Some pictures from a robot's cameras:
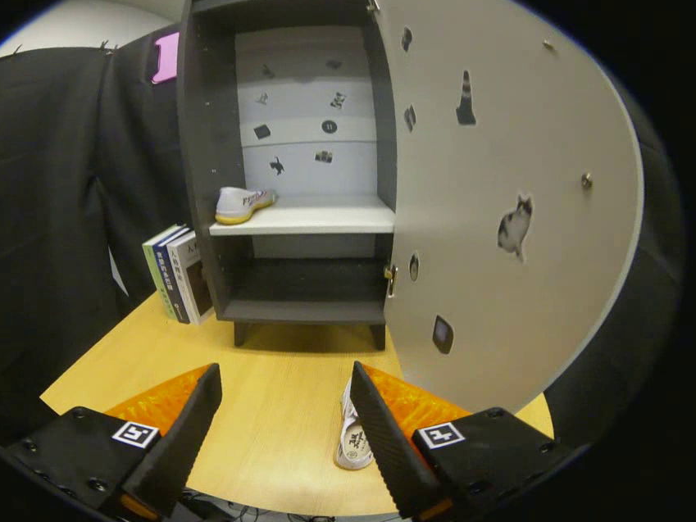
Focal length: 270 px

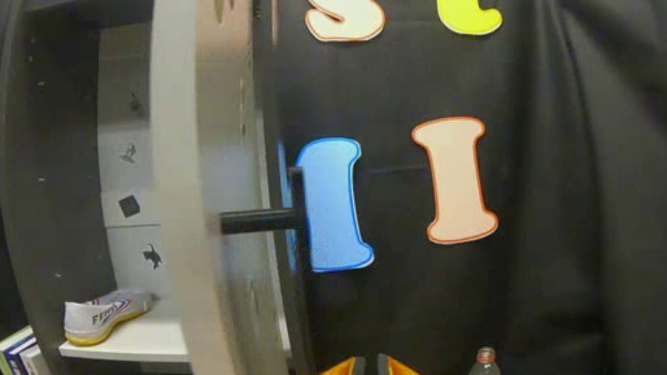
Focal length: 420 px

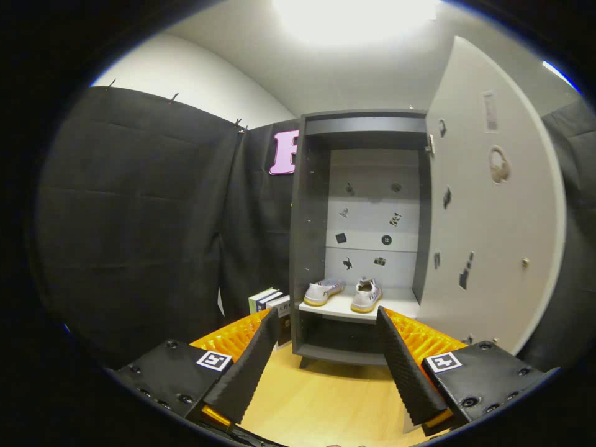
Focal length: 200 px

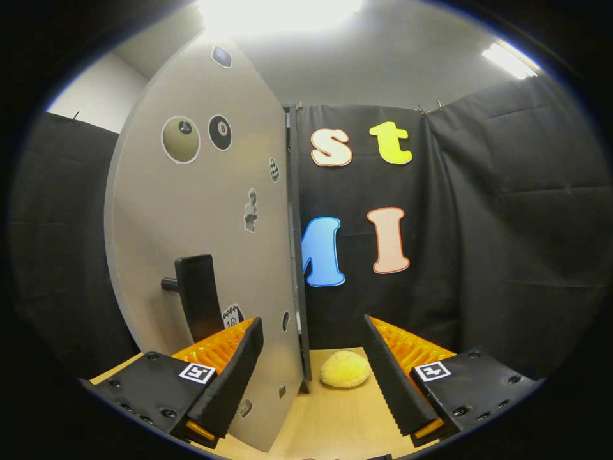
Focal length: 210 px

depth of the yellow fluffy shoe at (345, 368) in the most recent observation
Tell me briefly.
The yellow fluffy shoe at (345, 368) in the most recent observation sits about 50.9 cm away.
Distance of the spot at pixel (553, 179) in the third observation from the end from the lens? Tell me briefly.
87.4 cm, roughly.
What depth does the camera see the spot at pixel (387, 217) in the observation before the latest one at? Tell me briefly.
Depth: 69.7 cm.
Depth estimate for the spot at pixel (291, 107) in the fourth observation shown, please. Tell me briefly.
About 43.5 cm from the camera.
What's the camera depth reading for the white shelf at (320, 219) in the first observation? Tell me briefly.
About 46.2 cm from the camera.
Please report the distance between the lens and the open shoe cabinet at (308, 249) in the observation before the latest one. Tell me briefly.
Roughly 61.1 cm.
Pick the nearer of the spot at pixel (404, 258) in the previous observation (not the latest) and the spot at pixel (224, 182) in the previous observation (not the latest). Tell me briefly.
The spot at pixel (404, 258) in the previous observation (not the latest) is closer.
